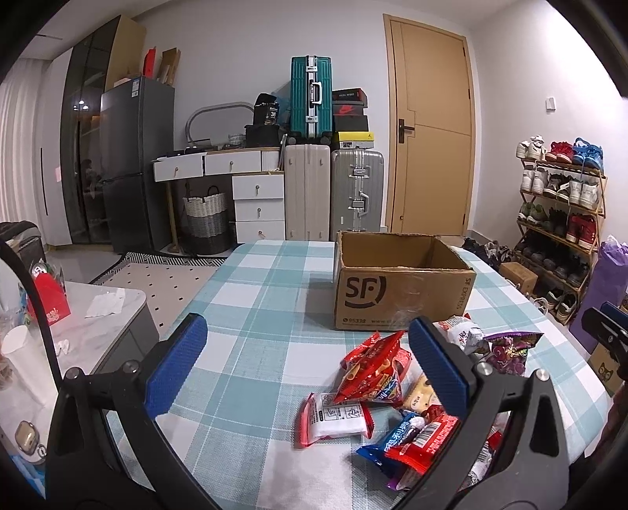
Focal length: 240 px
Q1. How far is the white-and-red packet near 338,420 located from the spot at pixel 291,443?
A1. ~5.9 centimeters.

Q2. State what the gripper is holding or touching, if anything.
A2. The gripper's open jaws do not appear to be holding anything.

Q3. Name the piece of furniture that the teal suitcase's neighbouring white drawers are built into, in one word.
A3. Desk

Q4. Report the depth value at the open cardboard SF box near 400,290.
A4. ~34.4 centimeters.

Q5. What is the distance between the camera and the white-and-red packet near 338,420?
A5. ~20.2 centimeters.

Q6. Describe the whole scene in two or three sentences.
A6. A table with a blue-green and white checked cloth holds an open cardboard box and a pile of colourful snack packets. Behind it are suitcases, a white desk with drawers, a dark fridge and a closed tan door. A tiered rack full of shoes stands against the wall on the right.

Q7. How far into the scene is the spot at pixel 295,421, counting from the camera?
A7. ~22.5 centimeters.

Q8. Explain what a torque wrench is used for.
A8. A torque wrench is used to tighten a bolt or nut to a specific torque.

